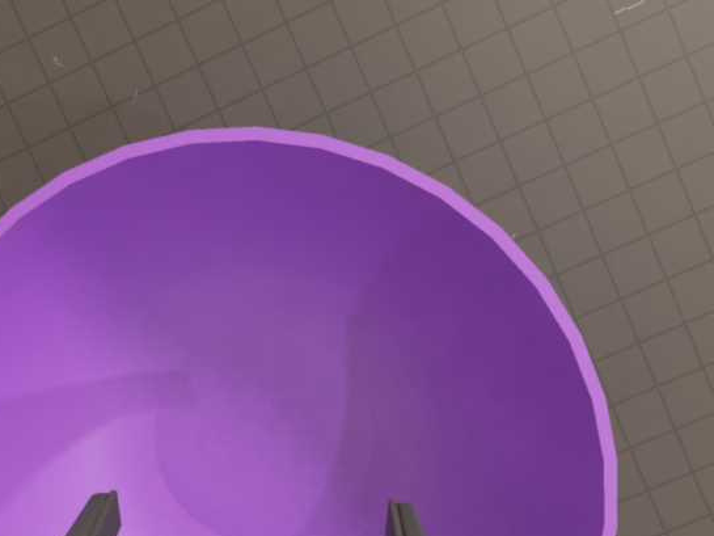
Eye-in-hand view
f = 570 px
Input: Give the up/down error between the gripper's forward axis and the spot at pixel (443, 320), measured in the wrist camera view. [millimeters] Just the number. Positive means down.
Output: -29
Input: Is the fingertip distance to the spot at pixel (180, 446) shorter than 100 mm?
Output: Yes
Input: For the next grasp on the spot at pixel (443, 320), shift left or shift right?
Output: right
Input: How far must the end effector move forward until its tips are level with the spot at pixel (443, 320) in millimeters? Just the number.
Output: 47
